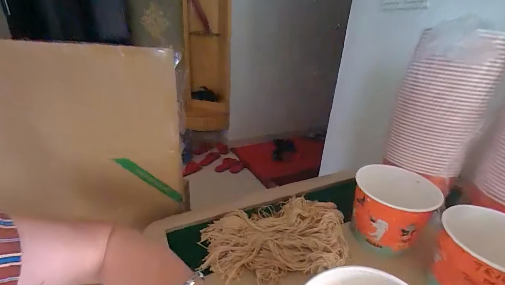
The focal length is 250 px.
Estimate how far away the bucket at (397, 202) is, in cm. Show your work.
Opposite edges: (353, 202), (444, 202)
Physical span ≈ 19.8 cm
Apparent span = 444 - 353 = 91 px
Depth = focal length × physical span / apparent span = 250 × 19.8 / 91 = 54.4 cm
